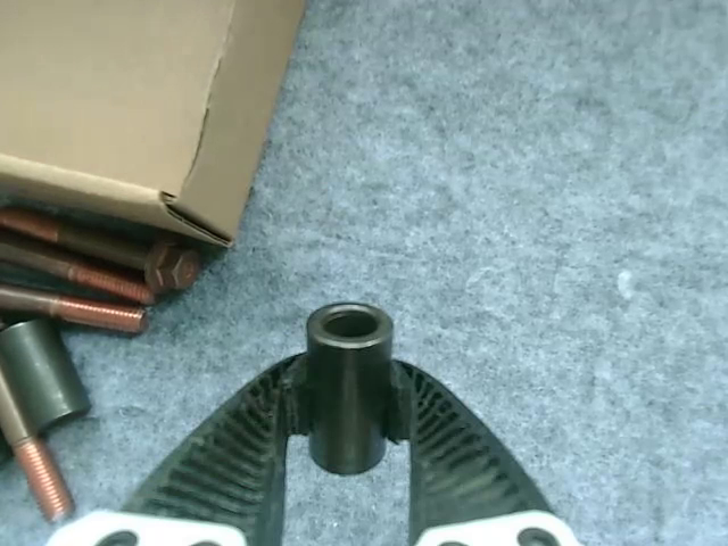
At what distance from the camera does the spot at pixel x=168, y=232 appear in centimetres? No need to be exact.
Answer: approximately 17 cm
Where along the depth axis is the held sleeve at pixel x=349, y=391, counting from the camera in centimetres? No need to be exact.
Answer: approximately 11 cm
What is the distance between the camera and the spot at pixel x=121, y=241 in centimetres? No need to be exact.
Answer: approximately 17 cm
Could you check if the spot at pixel x=256, y=446 is closer to the camera than 4.9 cm? (yes/no)
Answer: no
